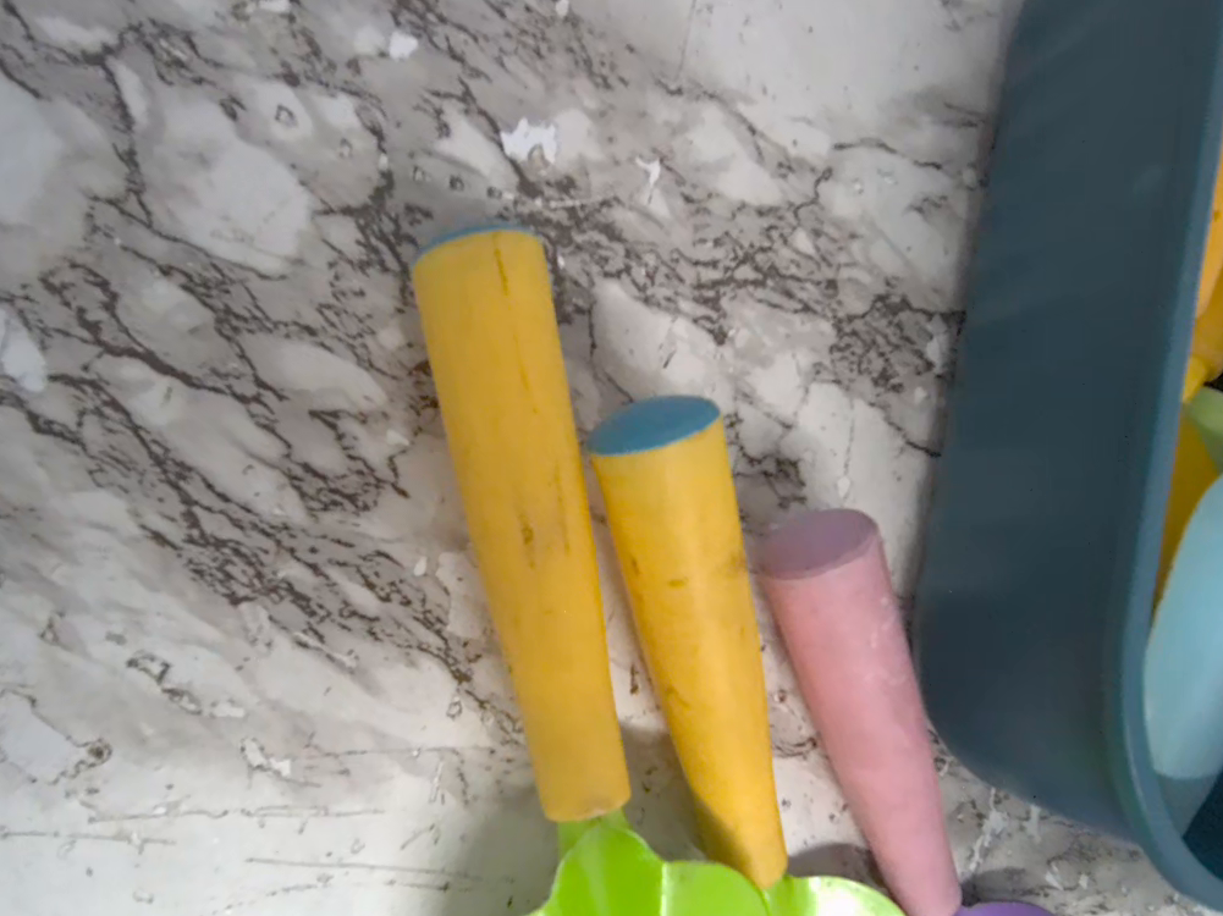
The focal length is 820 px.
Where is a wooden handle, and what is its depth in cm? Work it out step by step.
Position in the image: (484, 292)
Edge pixels: (472, 536), (590, 515)
Size in pixels = sqrt((590 - 472)**2 + (536 - 515)**2) = 120 px
Actual size ~ 2.2 cm
Distance from the camera = focal length * actual size / size in pixels = 820 * 2.2 / 120 = 15.0 cm
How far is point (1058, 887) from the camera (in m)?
0.243
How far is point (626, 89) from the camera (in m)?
0.181
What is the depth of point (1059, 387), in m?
0.177
